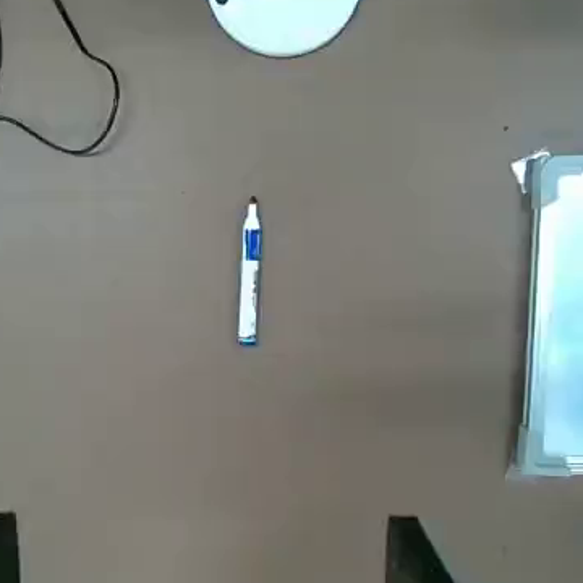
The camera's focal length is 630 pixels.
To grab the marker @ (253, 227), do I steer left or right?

right

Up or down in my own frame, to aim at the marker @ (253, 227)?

up

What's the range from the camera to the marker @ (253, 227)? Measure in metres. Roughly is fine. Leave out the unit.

0.58

